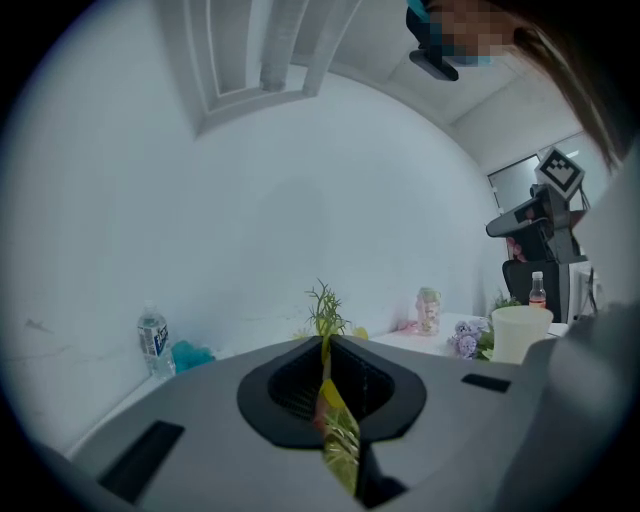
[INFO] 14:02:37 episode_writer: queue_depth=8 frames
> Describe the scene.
A grey and black gripper is in the foreground, with feathery green plant sprigs at its jaws. Beyond it, a white table by a white wall holds a clear bottle, a patterned can, purple flowers, a pale cup and a bottle with a red label. Part of a person with a blurred face is at the upper right, near some dark equipment with a black and white square marker.
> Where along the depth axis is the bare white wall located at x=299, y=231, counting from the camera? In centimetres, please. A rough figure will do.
The range from the camera to the bare white wall located at x=299, y=231 is 49 cm.
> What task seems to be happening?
The gripper seems to be handling a green plant stem, perhaps to arrange it with other flowers.
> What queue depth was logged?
The logged queue depth was 8 frames.
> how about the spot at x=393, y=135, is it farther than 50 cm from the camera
yep
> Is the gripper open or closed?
Nearly closed
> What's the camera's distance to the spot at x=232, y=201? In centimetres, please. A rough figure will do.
From the viewpoint of this photo, the spot at x=232, y=201 is 44 cm away.
